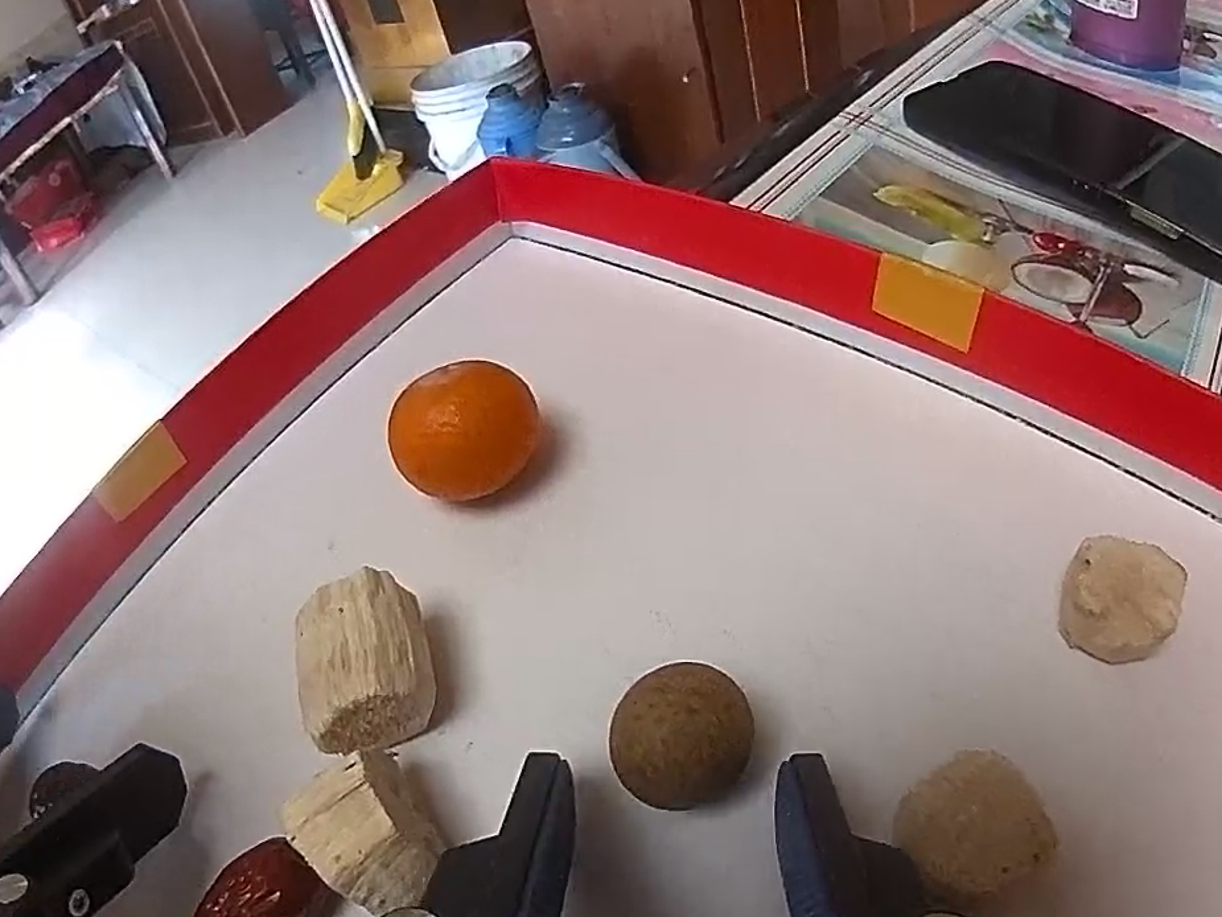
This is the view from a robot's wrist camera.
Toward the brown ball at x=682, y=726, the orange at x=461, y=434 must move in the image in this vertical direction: down.
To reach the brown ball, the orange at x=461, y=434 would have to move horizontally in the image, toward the right.
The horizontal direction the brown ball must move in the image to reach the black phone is right.
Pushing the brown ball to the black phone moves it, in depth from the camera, farther
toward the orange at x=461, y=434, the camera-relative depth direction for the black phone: closer
